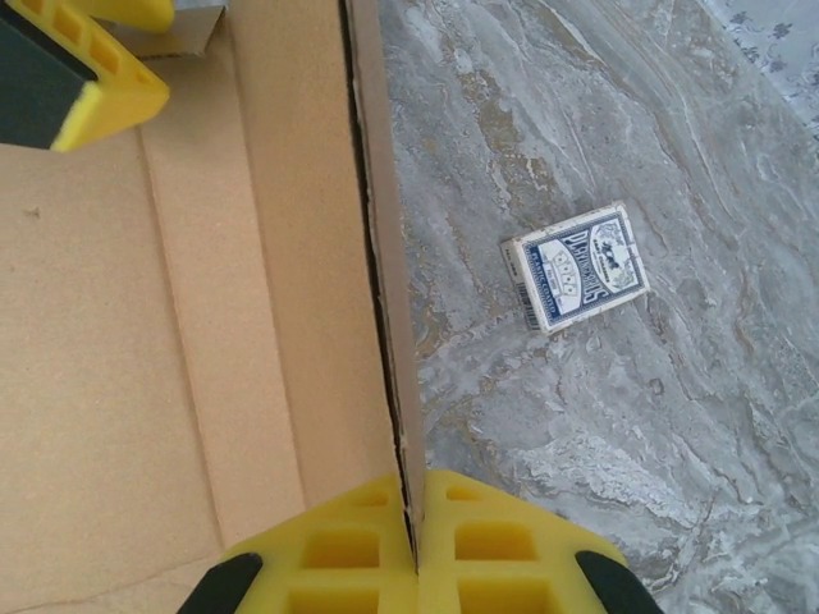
Question: is the small blue-and-white card pack at 576,269 thinner than 11 centimeters across
Answer yes or no.
Answer: Yes.

Question: Camera distance of the box at 209,351?
Answer: About 25.3 centimeters.

Question: Give the 3D distance separating the small blue-and-white card pack at 576,269 and the box at 209,351.
Answer: About 22.9 centimeters.

